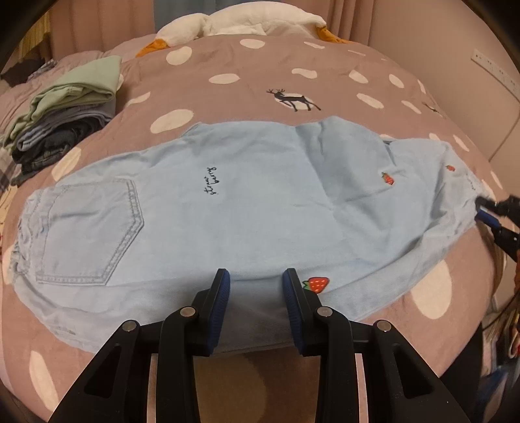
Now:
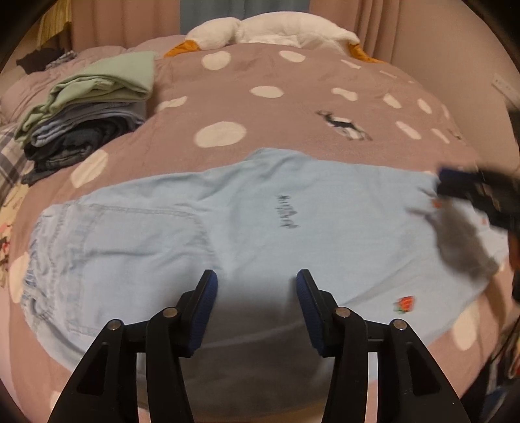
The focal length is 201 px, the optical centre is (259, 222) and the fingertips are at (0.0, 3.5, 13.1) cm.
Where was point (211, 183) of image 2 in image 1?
[147, 158]
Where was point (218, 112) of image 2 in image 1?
[174, 102]
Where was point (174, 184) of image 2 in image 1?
[120, 162]
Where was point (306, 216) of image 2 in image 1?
[227, 185]
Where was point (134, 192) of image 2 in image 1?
[92, 172]
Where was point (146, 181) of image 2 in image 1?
[100, 162]
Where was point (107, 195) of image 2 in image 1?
[73, 178]
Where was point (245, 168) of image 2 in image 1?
[177, 144]
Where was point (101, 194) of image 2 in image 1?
[69, 178]
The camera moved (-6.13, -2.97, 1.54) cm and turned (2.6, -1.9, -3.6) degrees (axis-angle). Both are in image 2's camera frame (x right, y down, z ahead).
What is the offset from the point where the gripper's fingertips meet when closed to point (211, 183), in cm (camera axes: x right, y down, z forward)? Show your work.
In image 1: (147, 158)
Lens distortion: too large to triangulate
Depth by eye ≈ 16.4 cm
Right of the camera = (x − centre x) × depth ÷ focal length = (211 − 259) × 16.4 ÷ 201 = -3.9 cm
Down from the camera = (y − centre y) × depth ÷ focal length = (183 − 222) × 16.4 ÷ 201 = -3.2 cm
Offset = (right, down, depth) − fingertips = (-3.9, -3.2, 16.4) − (0.0, 3.5, 13.1) = (-3.9, -6.7, 3.3) cm
Would the fingertips close on that exact spot? no
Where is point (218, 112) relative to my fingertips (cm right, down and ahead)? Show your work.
In image 1: (174, 102)
Lens distortion: too large to triangulate
Depth by eye ≈ 28.3 cm
Right of the camera ≈ -6.5 cm
Down from the camera ≈ -17.6 cm
Offset = (right, down, depth) − fingertips = (-6.5, -17.6, 28.3) − (0.0, 3.5, 13.1) = (-6.5, -21.1, 15.2) cm
Would the fingertips close on that exact spot? no
